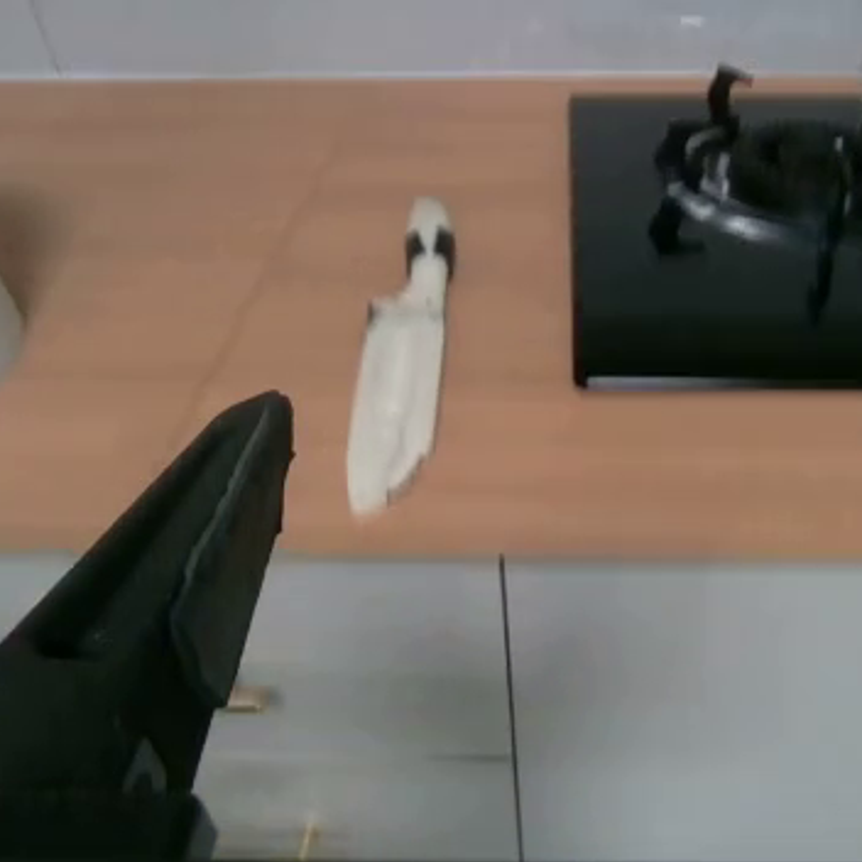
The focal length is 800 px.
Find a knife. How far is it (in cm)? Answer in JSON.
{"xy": [405, 334], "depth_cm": 39.1}
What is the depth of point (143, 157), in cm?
55.7
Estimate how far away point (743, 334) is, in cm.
42.2
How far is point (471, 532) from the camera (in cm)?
33.8
